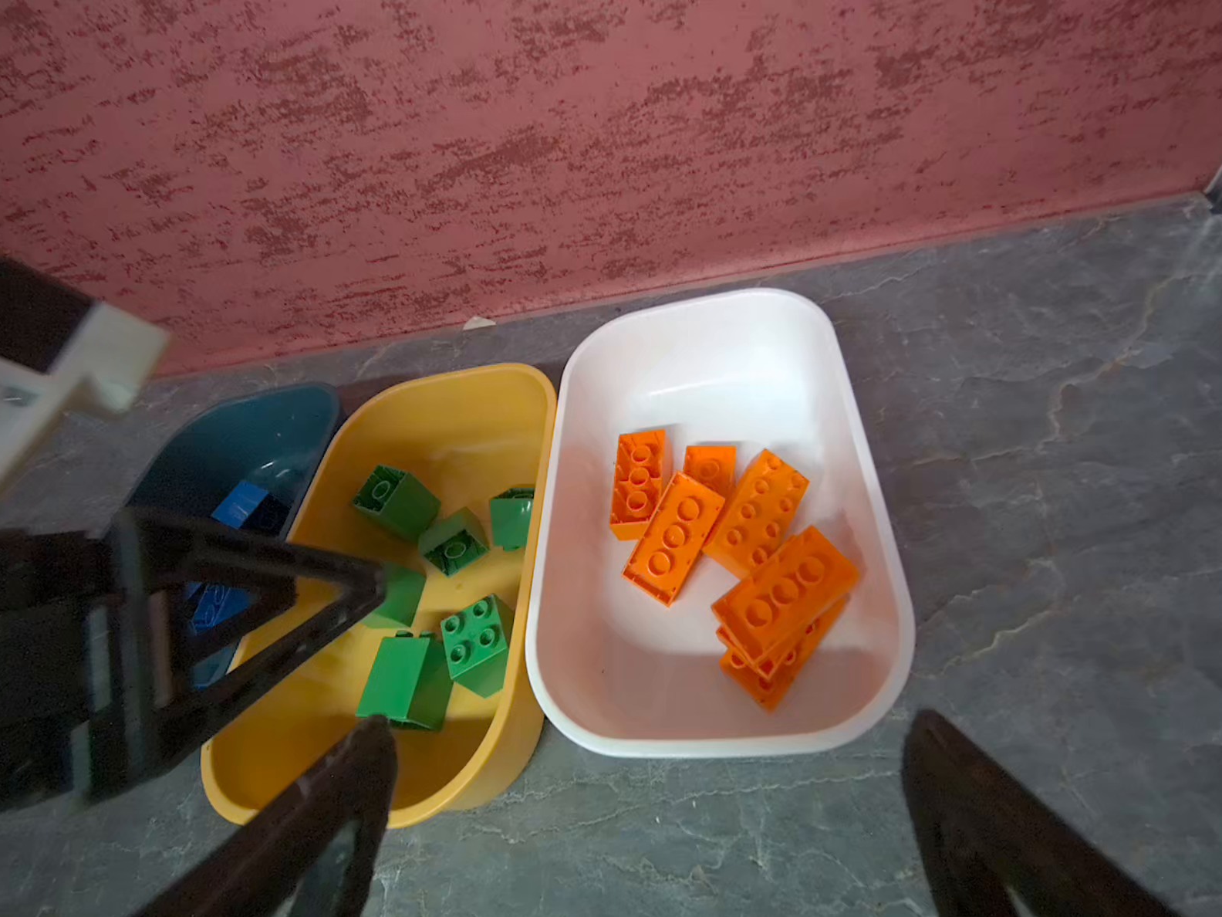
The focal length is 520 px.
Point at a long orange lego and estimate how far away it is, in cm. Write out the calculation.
Pixel: (663, 557)
Edge pixels: (646, 590), (702, 484)
Span in the image = √((702 − 646)² + (590 − 484)²) = 120 px
Real span ≈ 6.3 cm
Depth = focal length × real span ÷ span in the image = 520 × 6.3 ÷ 120 = 27.3 cm
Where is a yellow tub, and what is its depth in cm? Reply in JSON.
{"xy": [463, 429], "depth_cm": 38.9}
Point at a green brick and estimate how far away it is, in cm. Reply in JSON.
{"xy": [474, 628], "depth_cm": 27.3}
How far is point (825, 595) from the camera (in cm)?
24.0
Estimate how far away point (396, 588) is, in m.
0.33
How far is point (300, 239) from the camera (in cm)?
47.8
